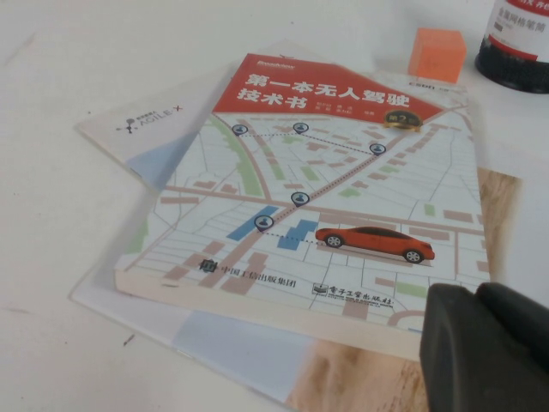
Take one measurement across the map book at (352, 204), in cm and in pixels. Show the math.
Physical size ≈ 18.7 cm
Endpoints: (179, 164), (483, 235)
Size in pixels = √((483 - 179)² + (235 - 164)²) = 312 px
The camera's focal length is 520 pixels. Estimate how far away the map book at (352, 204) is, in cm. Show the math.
Distance from the camera = focal length · physical size / size in pixels = 520 · 18.7 / 312 = 31.2 cm
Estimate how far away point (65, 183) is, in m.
0.35
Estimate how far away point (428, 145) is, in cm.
35.4
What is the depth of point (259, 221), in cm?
29.5
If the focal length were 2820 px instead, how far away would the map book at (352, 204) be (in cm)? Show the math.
Distance from the camera = focal length · physical size / size in pixels = 2820 · 18.7 / 312 = 169.0 cm
